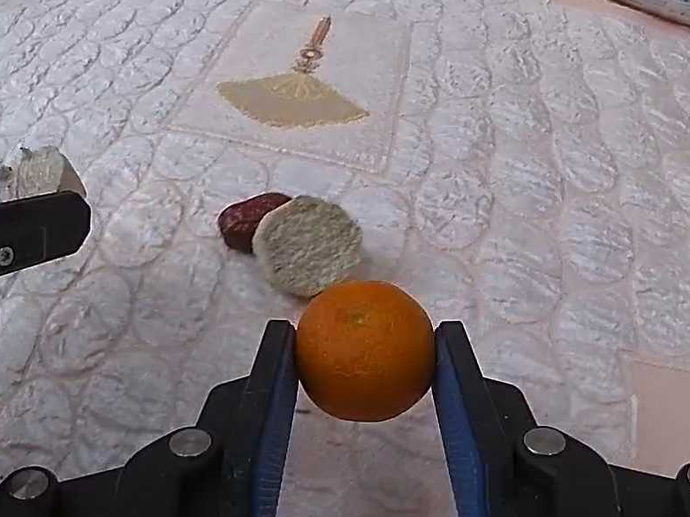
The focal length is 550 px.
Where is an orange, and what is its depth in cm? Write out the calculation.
Location: (361, 337)
Edges: (364, 281), (364, 421)
Size in the image = 421 - 281 = 140 px
True size ~ 3.0 cm
Depth = focal length * true size / size in the image = 550 * 3.0 / 140 = 11.8 cm
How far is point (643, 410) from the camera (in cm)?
14.2
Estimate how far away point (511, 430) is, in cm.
8.2
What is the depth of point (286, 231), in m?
0.165
